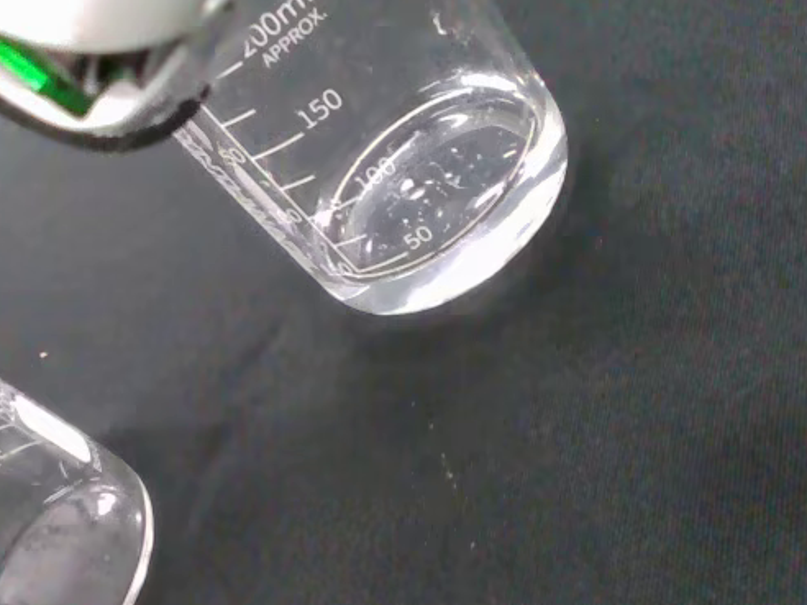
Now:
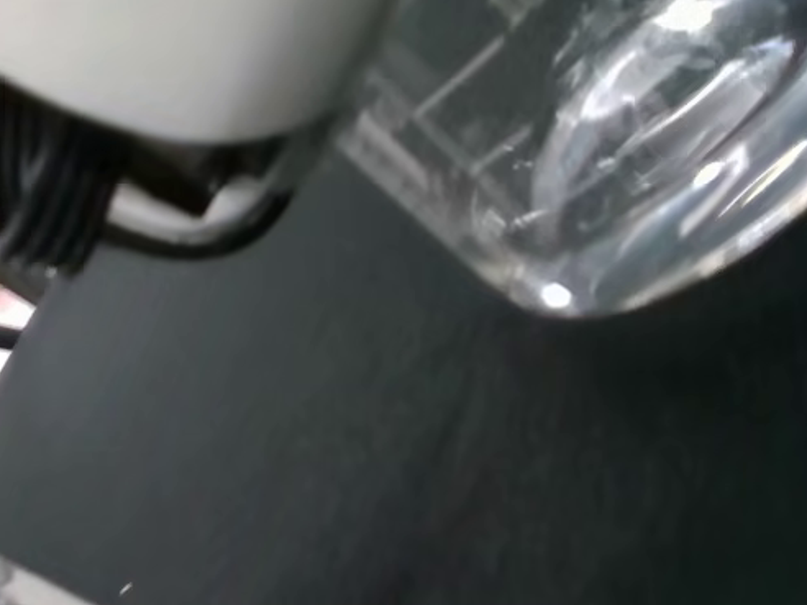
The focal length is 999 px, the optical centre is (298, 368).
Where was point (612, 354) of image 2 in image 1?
[354, 338]
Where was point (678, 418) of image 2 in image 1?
[367, 391]
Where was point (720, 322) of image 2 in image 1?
[402, 346]
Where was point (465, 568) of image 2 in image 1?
[252, 430]
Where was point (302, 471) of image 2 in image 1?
[177, 324]
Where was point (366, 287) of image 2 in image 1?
hidden
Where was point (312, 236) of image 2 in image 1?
hidden
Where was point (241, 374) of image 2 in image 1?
[146, 217]
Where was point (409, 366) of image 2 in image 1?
[256, 281]
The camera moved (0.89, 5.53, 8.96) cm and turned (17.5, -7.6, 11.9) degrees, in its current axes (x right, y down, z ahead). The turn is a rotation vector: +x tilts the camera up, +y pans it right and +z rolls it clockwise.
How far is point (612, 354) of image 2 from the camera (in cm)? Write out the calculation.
In image 1: (354, 338)
Lens distortion: small
Corrected for the turn = (354, 338) rotated by (-17.5, 7.6, -11.9) degrees = (518, 624)
Parallax in y = 624 - 354 = 270 px
Pixels from centre = 624 - 368 = 256 px
Depth = (focal length · move down - pixels from centre · move ahead) / parallax = (999 · 5.53 - 256 · 8.96) / 270 = (5524.47 - 2293.76) / 270 = 3230.71 / 270 = 12.0 cm
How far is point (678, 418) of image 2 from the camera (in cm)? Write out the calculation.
In image 1: (367, 391)
Lens distortion: small
Corrected for the turn = (367, 391) rotated by (-17.5, 7.6, -11.9) degrees = (547, 679)
Parallax in y = 679 - 418 = 261 px
Pixels from centre = 679 - 368 = 311 px
Depth = (focal length · move down - pixels from centre · move ahead) / parallax = (999 · 5.53 - 311 · 8.96) / 261 = (5524.47 - 2786.56) / 261 = 2737.91 / 261 = 10.5 cm
